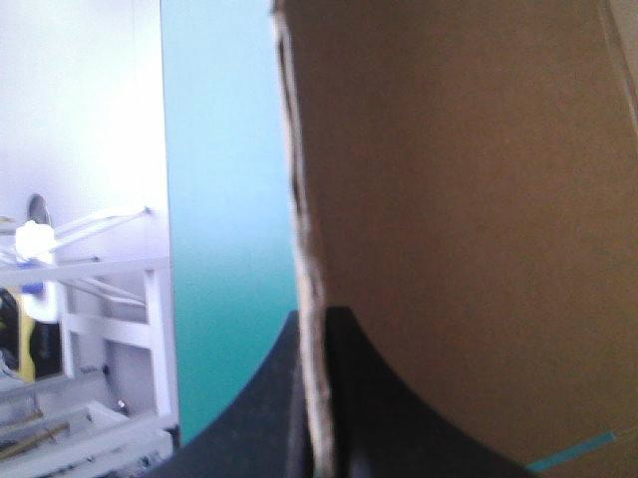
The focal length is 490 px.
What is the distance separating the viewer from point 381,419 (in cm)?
7.1

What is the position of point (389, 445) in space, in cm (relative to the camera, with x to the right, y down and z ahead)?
(1.0, 3.0, 6.4)

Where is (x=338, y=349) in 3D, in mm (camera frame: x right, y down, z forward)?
(4, 26, 94)

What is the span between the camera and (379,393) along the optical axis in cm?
7.9

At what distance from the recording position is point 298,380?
0.273 feet

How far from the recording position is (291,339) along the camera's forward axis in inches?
3.87

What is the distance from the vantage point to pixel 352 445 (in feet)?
0.215

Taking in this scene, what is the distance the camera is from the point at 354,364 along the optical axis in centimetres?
8.8

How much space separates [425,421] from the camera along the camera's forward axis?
7.0cm

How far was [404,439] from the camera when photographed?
0.066 metres

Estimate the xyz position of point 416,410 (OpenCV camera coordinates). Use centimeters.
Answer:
(1.5, 2.9, 7.4)

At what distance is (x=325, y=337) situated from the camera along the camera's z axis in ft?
0.330
